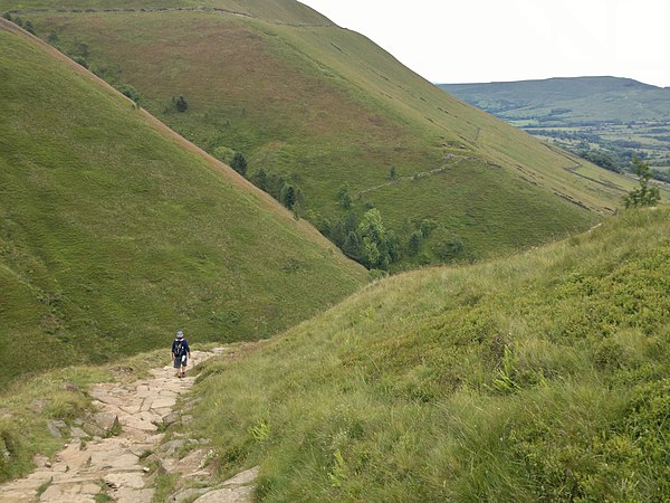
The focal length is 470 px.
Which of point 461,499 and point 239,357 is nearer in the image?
point 461,499

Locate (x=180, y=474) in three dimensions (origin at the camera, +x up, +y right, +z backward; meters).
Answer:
(-5.59, -3.89, -11.57)

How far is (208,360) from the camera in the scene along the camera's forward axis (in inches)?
1076

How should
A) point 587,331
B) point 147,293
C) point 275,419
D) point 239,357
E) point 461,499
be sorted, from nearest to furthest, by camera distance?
point 461,499
point 587,331
point 275,419
point 239,357
point 147,293

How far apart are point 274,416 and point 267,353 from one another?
32.0 ft

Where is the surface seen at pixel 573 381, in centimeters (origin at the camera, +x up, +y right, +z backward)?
(-198, 361, -727)

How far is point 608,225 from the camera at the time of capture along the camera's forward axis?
15.3 m

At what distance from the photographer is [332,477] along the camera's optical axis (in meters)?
7.29

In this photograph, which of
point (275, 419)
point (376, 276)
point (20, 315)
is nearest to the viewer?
point (275, 419)

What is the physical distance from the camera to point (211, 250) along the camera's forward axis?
5985cm

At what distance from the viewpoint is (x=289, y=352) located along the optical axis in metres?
19.5

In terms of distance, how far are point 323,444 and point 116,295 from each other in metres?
46.5

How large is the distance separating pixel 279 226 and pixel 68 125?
34.4 meters

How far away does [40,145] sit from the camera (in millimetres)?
61105

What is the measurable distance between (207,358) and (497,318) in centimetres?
2305

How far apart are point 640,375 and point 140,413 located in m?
17.6

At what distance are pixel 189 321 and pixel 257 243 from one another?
1801 cm

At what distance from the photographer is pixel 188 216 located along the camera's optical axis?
208ft

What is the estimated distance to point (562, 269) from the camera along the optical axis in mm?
13067

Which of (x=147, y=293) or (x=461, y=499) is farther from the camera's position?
(x=147, y=293)

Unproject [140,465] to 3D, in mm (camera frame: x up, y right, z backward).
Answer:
(-6077, -5544, -13037)

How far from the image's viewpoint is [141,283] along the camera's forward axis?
51.5 m

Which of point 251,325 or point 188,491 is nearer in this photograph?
point 188,491
